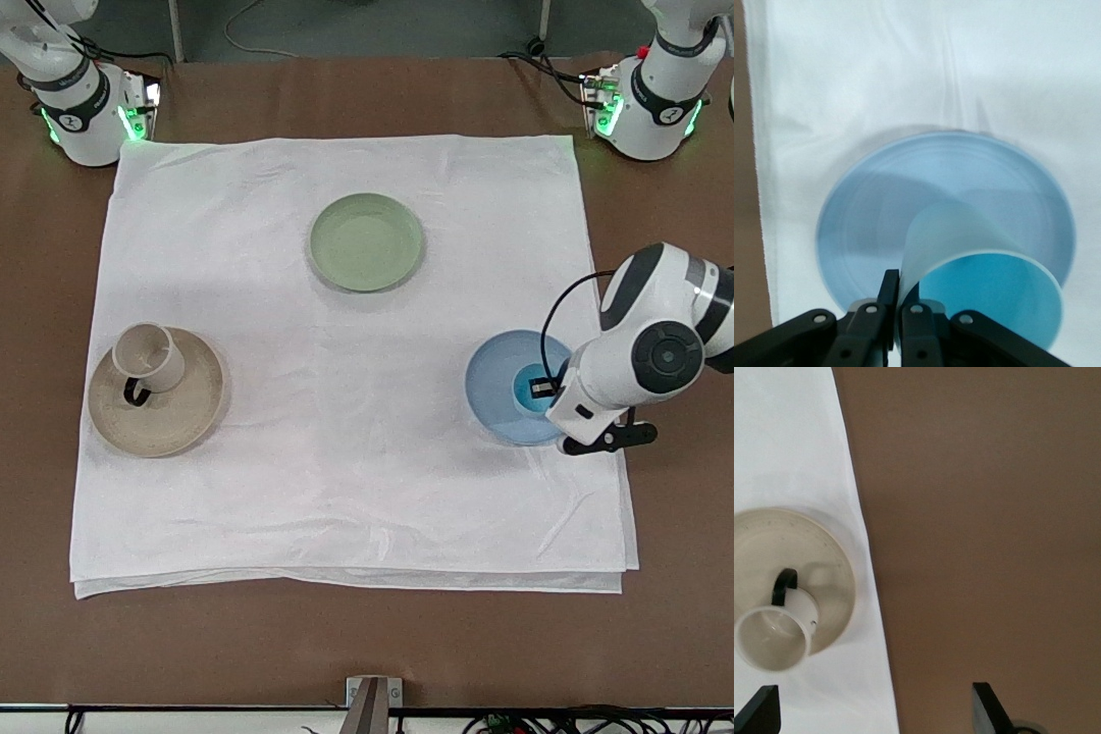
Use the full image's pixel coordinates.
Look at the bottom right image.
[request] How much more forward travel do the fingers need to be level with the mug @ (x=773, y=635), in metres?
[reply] 0.31 metres
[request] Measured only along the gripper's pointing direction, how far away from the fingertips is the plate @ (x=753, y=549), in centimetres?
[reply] 31 centimetres
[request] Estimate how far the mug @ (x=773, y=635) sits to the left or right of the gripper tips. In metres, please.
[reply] 0.17 metres left
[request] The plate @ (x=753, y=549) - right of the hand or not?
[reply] No
